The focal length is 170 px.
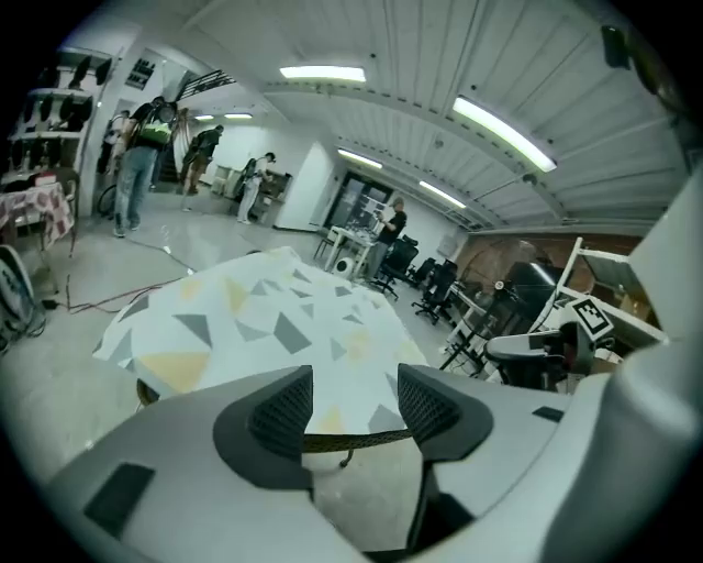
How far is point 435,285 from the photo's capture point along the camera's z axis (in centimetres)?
304.4

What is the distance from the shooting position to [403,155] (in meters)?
3.355

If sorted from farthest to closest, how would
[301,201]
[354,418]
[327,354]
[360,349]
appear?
[301,201] > [360,349] > [327,354] > [354,418]

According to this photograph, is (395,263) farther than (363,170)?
No

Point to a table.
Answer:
(349,441)

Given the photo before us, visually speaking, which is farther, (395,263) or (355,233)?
(395,263)

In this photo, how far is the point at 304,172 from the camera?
3684mm

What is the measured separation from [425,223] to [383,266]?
2.684m

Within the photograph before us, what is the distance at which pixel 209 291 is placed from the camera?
10.89 inches

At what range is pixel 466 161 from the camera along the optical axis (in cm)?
231.0

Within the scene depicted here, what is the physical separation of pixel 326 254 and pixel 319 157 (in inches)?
106.21

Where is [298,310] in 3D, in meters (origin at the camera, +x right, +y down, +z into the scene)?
(-0.146, 0.074, 0.421)

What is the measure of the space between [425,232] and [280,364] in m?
5.304

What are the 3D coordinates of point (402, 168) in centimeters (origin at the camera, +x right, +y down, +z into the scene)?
(125.3, -293.7, 370.4)

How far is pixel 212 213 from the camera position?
2.945m

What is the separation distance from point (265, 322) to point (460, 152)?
12.001 ft

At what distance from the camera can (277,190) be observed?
3.630m

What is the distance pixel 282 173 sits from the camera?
3575 millimetres
